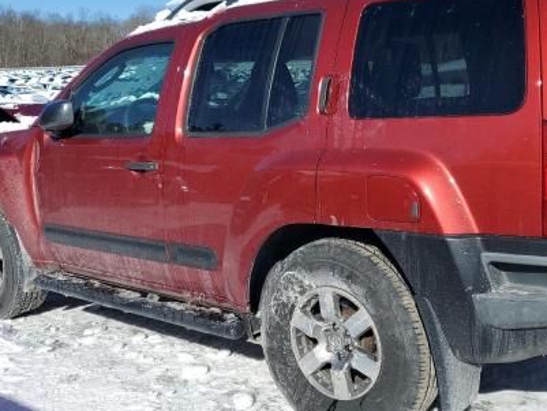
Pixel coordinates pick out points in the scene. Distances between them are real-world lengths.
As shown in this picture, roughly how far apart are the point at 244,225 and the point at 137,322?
189 cm

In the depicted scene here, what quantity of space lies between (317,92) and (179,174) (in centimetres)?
94

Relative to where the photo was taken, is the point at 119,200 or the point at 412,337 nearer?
the point at 412,337

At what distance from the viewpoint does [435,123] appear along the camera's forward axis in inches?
106

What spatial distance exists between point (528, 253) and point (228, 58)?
1866 millimetres

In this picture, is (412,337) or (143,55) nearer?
(412,337)

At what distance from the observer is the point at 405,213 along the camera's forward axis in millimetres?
2719

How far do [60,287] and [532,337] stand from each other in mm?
2997

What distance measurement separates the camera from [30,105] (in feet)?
19.6

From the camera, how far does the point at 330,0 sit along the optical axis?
10.5ft

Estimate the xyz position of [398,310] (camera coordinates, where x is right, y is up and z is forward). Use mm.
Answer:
(512, -428, 2836)

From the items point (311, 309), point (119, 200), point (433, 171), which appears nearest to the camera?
point (433, 171)

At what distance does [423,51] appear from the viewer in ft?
9.27

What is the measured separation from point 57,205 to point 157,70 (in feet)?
3.75

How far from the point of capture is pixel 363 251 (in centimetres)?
295

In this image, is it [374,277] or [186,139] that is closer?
[374,277]

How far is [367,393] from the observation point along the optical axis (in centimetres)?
300

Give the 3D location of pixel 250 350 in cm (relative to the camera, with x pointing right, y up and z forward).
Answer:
(-14, -87, 427)

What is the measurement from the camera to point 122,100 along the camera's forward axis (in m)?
4.15

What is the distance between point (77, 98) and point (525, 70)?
2891 millimetres

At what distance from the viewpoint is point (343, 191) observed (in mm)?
2893

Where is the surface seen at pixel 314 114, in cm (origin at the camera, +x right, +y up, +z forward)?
(18, 41, 309)

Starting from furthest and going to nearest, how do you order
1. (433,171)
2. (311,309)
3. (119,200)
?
1. (119,200)
2. (311,309)
3. (433,171)
